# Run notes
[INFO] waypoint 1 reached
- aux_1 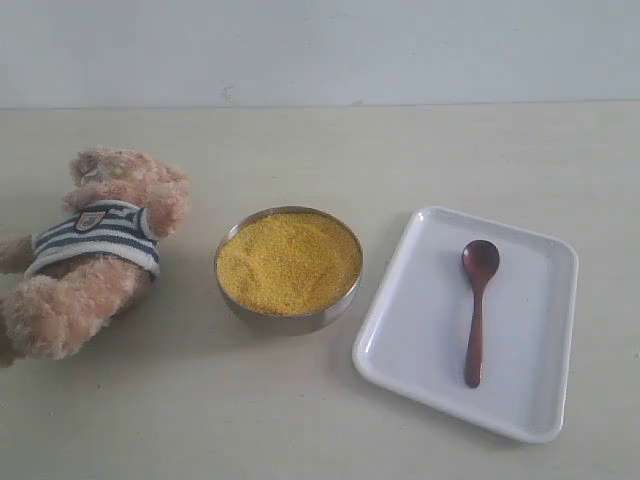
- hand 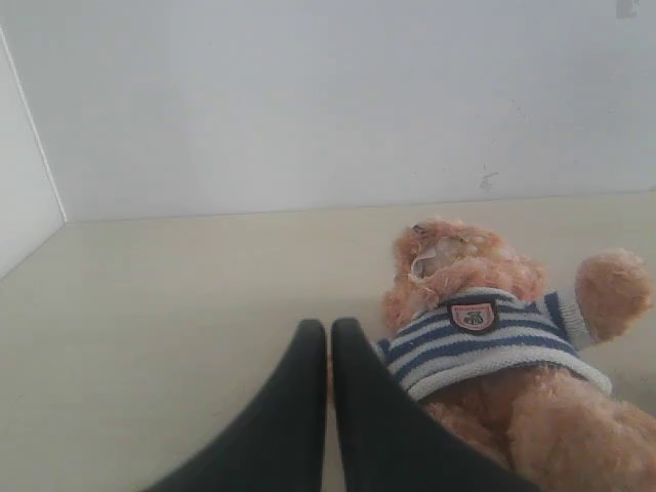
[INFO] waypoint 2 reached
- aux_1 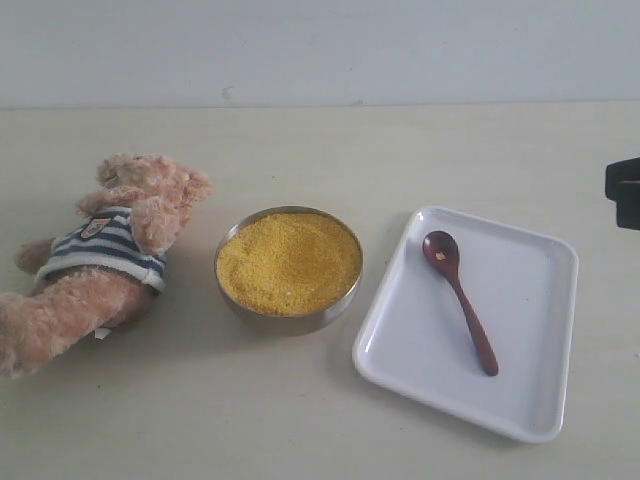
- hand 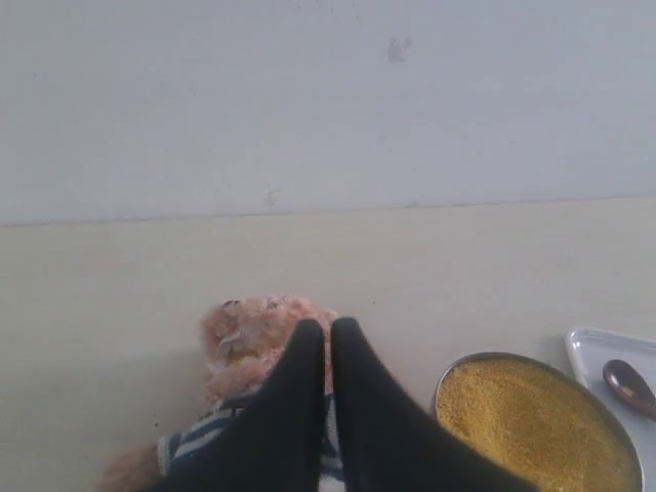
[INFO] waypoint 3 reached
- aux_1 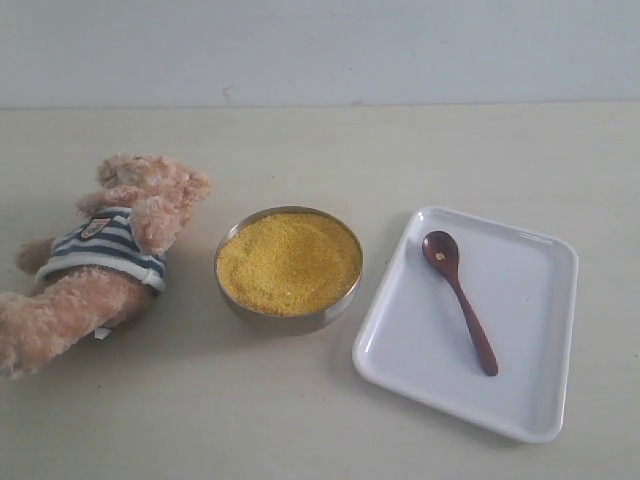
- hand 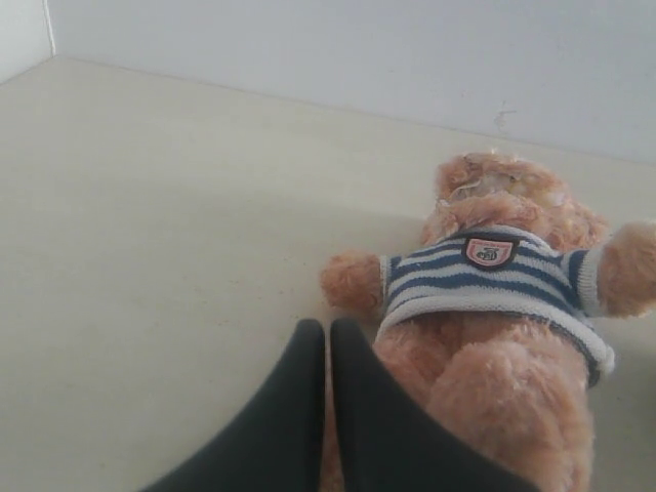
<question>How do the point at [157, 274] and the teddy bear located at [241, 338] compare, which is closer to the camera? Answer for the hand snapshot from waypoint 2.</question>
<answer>the teddy bear located at [241, 338]</answer>
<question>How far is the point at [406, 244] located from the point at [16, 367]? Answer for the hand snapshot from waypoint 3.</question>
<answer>roughly 25.2 cm</answer>
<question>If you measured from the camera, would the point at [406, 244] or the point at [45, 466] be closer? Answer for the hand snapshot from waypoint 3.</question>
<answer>the point at [45, 466]</answer>
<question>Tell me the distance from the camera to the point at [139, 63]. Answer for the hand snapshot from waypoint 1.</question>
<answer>roughly 56.7 cm</answer>
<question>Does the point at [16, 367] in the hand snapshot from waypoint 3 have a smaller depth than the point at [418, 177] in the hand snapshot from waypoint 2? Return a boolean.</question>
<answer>true</answer>
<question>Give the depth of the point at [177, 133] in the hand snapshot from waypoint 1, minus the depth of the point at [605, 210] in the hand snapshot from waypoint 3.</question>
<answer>14.1 cm</answer>
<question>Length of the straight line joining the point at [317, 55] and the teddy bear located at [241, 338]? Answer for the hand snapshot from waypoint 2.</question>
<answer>roughly 32.4 cm</answer>
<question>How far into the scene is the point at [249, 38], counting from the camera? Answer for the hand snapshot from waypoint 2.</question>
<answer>roughly 51.8 cm</answer>
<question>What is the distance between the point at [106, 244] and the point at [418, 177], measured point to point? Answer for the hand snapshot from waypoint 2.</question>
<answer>roughly 40.9 cm</answer>
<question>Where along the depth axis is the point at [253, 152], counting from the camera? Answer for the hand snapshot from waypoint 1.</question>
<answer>roughly 61.9 cm</answer>
